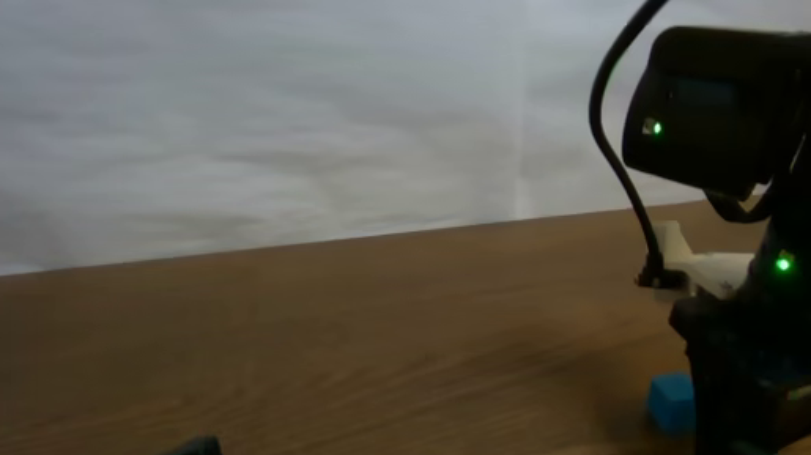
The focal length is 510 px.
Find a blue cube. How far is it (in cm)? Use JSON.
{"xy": [670, 400], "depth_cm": 34.2}
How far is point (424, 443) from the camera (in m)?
0.343
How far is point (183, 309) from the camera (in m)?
0.493
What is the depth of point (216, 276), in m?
0.553
